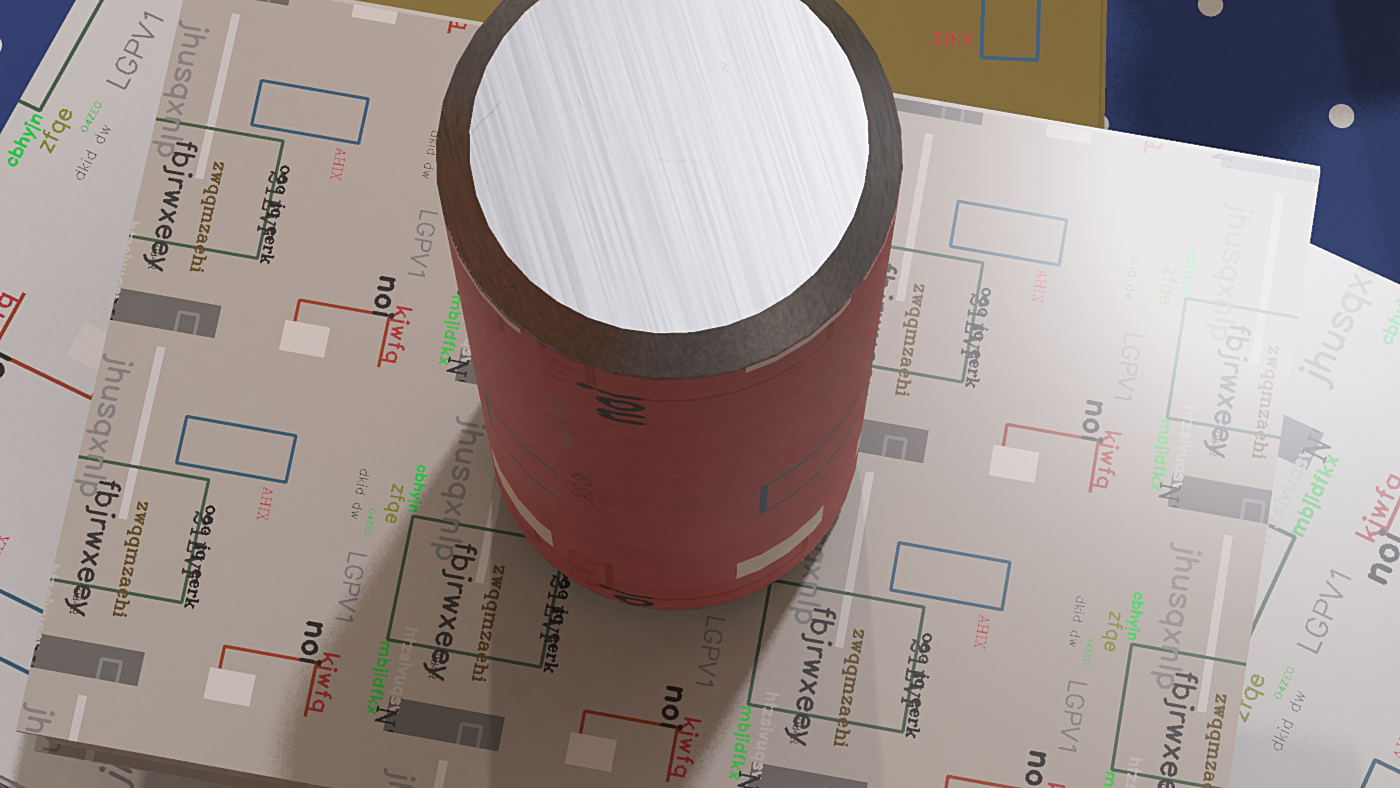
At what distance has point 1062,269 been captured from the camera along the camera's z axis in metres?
0.590

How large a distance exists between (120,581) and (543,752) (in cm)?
6.6

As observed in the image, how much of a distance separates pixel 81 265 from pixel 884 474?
143 millimetres

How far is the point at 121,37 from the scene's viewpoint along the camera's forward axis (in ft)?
2.140

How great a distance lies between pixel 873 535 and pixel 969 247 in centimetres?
4.6

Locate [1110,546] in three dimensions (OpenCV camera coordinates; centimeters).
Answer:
(5.9, 2.2, 57.9)

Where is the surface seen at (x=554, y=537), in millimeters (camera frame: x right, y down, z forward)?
(-20, 20, 553)

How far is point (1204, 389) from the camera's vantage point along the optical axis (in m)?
0.585

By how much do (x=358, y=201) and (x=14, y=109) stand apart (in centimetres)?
8.5

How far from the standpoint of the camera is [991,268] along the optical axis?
59.0cm

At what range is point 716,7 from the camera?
45.8cm

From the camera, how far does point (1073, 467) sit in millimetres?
582

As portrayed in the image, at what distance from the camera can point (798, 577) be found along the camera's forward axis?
0.578 metres

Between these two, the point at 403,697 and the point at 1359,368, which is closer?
the point at 403,697

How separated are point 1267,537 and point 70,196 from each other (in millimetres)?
198

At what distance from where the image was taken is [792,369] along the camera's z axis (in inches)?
18.22

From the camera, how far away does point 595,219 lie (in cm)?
45.1

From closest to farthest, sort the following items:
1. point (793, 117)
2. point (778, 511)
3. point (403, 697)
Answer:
point (793, 117)
point (778, 511)
point (403, 697)

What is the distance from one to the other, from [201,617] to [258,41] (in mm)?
87

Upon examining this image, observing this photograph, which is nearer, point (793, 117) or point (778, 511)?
point (793, 117)

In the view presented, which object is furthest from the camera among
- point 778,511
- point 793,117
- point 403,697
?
point 403,697

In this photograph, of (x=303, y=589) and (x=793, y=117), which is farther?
(x=303, y=589)

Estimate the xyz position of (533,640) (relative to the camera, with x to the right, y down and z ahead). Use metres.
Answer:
(-0.024, 0.035, 0.575)
